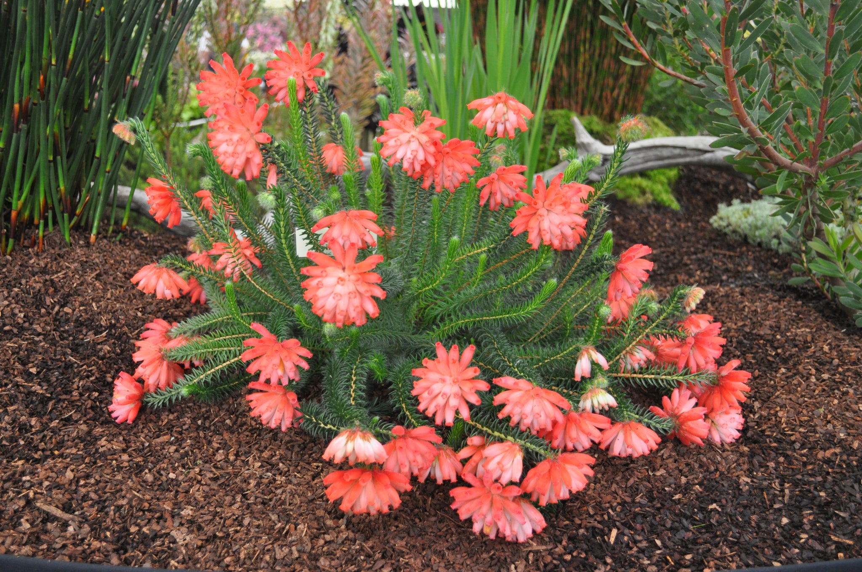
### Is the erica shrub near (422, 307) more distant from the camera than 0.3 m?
Yes

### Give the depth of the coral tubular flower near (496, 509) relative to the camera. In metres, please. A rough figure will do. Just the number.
0.59

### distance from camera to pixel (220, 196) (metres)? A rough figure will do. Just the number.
0.68

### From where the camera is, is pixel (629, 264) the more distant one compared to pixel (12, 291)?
No

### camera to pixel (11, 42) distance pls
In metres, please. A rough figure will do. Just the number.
0.78

